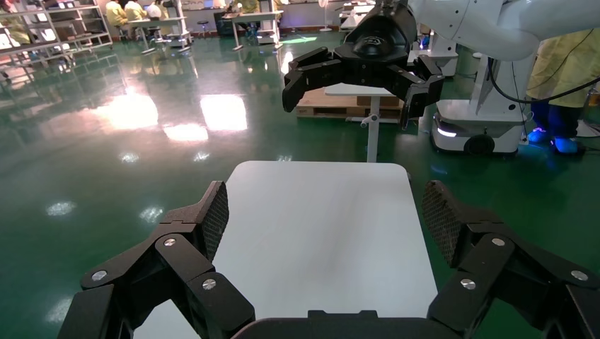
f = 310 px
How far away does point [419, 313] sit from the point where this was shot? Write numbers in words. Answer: Sixty centimetres.
